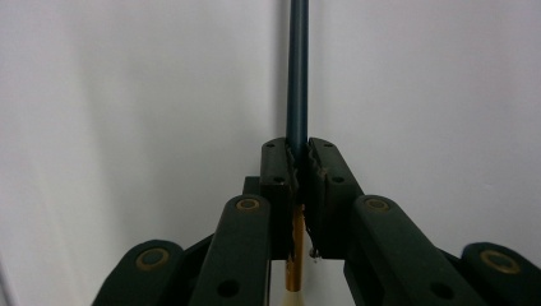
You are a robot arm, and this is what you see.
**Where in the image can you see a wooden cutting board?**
Not visible.

**Please report the distance between the lens and the surface at x=229, y=196. Give it in centimeters.**
12.7 cm.

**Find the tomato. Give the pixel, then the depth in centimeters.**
Not found.

**Between the surface at x=216, y=110 and the surface at x=282, y=168, which is nearer the lens?**
The surface at x=282, y=168.

**Give the pixel coordinates of a thin brush.**
x=296, y=77

